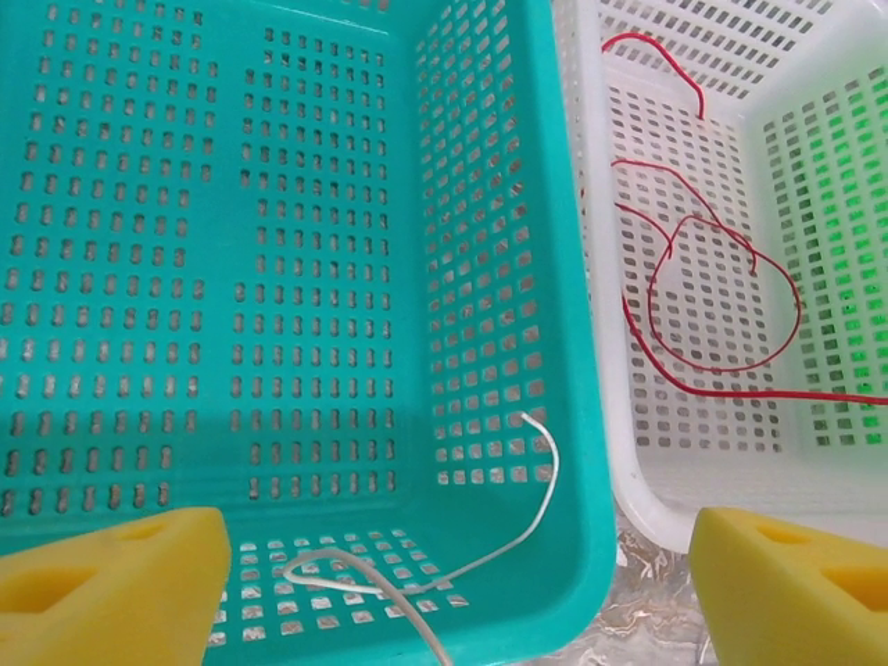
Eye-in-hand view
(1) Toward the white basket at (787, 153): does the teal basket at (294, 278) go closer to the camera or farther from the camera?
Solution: farther
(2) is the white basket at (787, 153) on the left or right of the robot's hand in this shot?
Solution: right
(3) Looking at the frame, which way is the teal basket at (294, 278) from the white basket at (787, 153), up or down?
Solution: down
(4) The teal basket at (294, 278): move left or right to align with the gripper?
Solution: right
